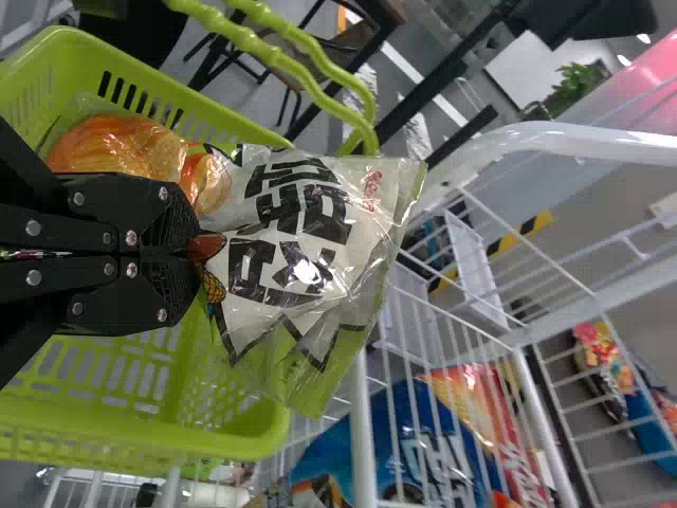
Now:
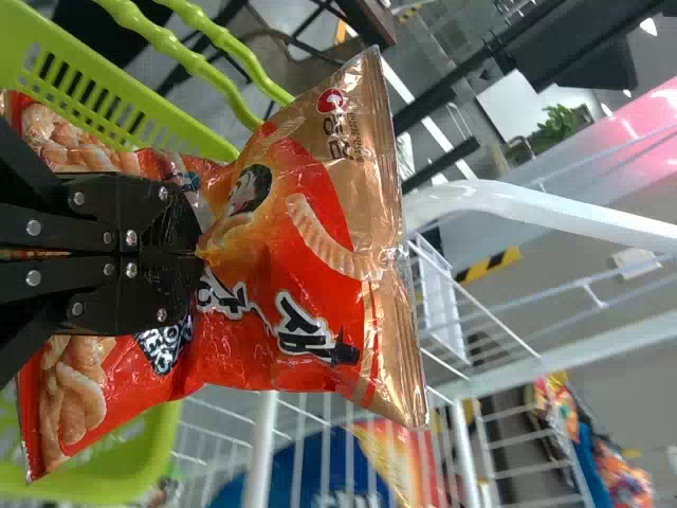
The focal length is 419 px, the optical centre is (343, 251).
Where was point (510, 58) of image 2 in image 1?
[519, 20]
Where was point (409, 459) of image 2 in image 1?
[484, 404]
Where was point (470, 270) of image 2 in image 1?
[501, 240]
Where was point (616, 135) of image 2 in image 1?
[637, 84]
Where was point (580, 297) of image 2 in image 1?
[621, 251]
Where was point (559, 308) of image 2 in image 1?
[598, 266]
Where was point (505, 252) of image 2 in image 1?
[535, 218]
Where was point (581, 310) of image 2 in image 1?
[623, 264]
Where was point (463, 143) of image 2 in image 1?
[478, 115]
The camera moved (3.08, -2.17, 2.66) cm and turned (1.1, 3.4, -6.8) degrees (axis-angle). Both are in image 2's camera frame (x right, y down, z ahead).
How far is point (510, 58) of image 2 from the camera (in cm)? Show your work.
Same point in image 1: (519, 20)
Lens distortion: small
Without the rotation = (519, 20) rotated by (-1.1, -3.4, 6.8) degrees = (513, 56)
Parallax in x = 513 - 510 = 3 px, too small to triangulate
Depth by eye: about 152.6 cm
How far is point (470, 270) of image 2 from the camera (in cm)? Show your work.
Same point in image 1: (501, 240)
Lens distortion: small
Without the rotation = (501, 240) rotated by (-1.1, -3.4, 6.8) degrees = (473, 265)
Parallax in y = 265 - 270 = -5 px, too small to triangulate
Depth by eye: about 203.5 cm
